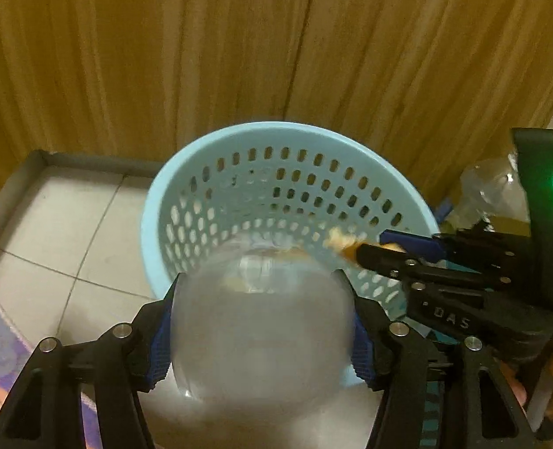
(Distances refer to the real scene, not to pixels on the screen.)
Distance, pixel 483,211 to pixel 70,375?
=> 47.8 cm.
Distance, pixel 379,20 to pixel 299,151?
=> 20.1 cm.
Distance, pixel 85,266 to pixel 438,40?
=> 66.2 cm.
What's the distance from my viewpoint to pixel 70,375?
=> 5.6 cm.
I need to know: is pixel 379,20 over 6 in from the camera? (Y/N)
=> Y.
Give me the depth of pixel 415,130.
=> 36.5 cm.
